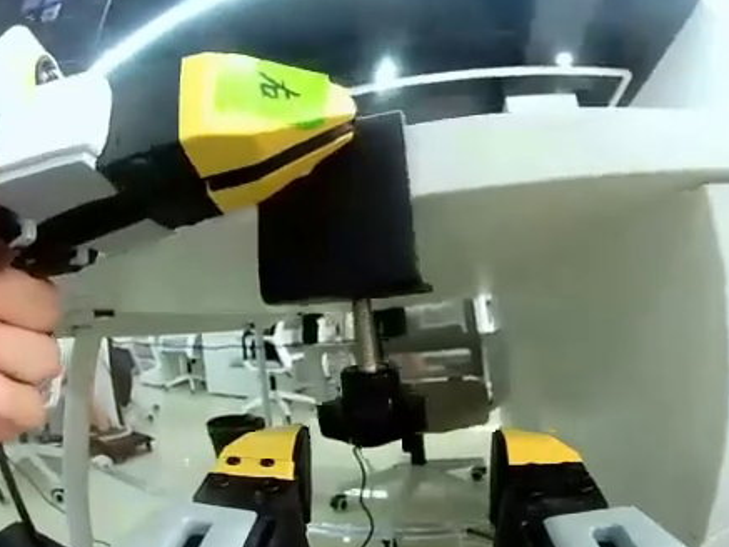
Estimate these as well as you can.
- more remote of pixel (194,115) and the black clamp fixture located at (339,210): the black clamp fixture located at (339,210)
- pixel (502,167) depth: 3.7 in
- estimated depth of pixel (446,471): 44.4 in
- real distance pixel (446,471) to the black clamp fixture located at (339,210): 51.3 in
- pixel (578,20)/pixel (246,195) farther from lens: pixel (578,20)
